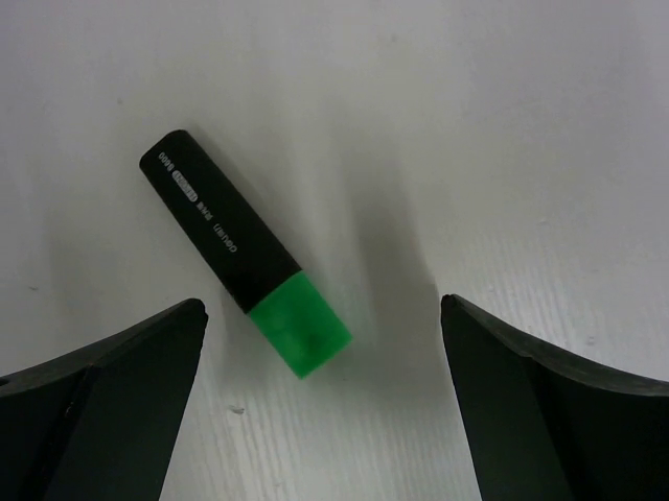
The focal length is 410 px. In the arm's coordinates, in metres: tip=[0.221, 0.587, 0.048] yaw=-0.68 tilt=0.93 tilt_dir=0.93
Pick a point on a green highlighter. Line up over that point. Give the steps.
Green highlighter: pixel (261, 276)
Where the gripper would land: (322, 306)
Offset right in the image ≈ -0.020 m
Offset up in the image ≈ 0.011 m
Image right, in the arm's axes = (cos(yaw), sin(yaw)) = (cos(-0.68), sin(-0.68)) = (0.778, -0.629)
Image up, in the arm's axes = (-sin(yaw), cos(yaw)) = (0.629, 0.778)
Move = offset right * image right + offset up * image up = -0.020 * (0.778, -0.629) + 0.011 * (0.629, 0.778) = (-0.009, 0.021) m
Goal = tip + move = (0.221, 0.587) + (-0.009, 0.021) = (0.212, 0.608) m
Length of the move = sqrt((-0.009)^2 + 0.021^2) = 0.023 m
Lined up already (within 0.02 m)? 0.023 >= 0.02, so no
